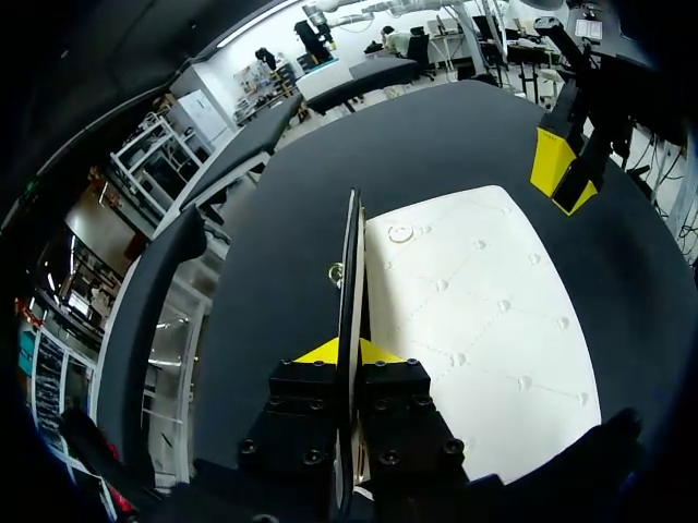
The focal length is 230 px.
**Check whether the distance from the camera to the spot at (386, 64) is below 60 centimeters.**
No.

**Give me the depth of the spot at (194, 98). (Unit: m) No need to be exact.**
3.25 meters.

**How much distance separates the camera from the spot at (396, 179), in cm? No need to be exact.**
31 centimeters.

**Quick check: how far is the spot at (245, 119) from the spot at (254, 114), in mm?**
247 millimeters.

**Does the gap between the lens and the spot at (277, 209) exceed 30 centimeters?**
Yes.

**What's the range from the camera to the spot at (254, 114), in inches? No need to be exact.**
172 inches.

